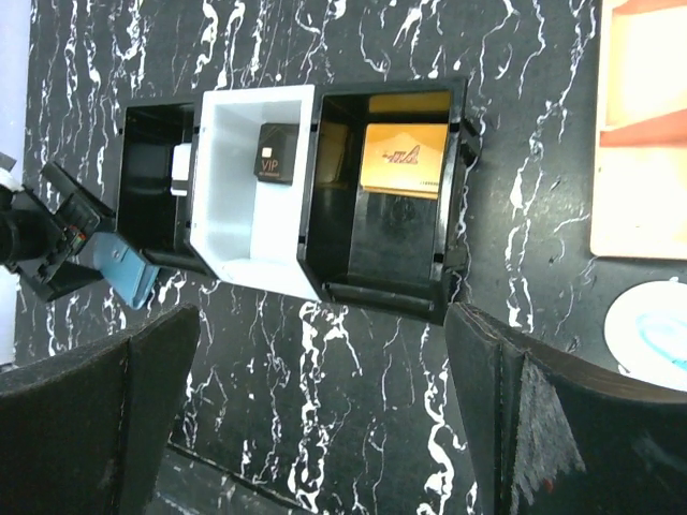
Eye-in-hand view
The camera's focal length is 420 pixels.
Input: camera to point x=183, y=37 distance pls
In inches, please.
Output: 20 inches
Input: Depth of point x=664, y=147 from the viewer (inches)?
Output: 11 inches
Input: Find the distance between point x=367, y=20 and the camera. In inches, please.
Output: 16 inches
